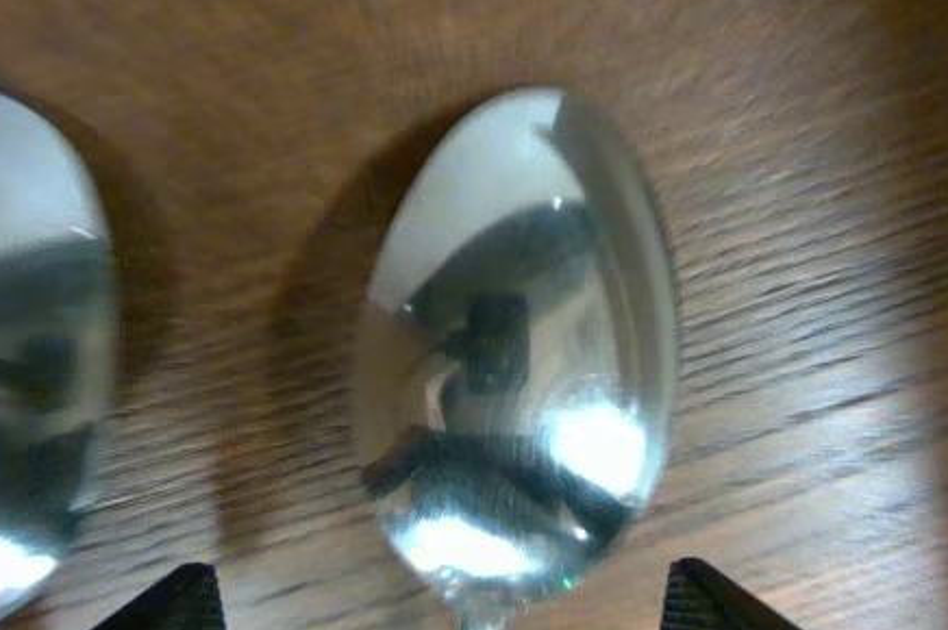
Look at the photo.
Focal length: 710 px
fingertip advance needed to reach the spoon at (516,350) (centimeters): 1.0
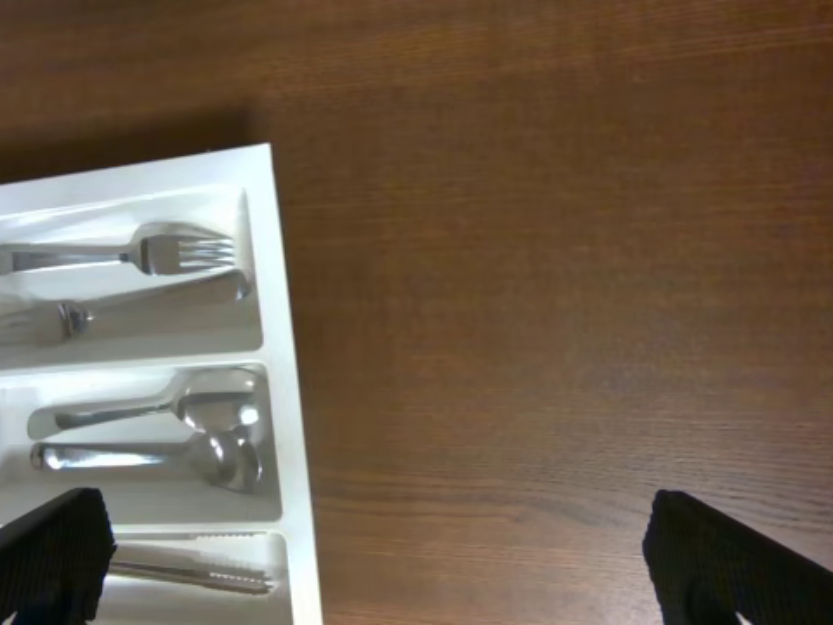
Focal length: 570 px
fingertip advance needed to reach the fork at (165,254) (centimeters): 28.9
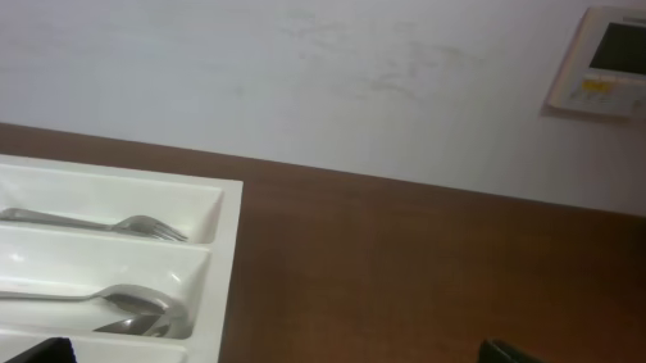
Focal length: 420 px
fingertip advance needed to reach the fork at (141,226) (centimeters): 30.1
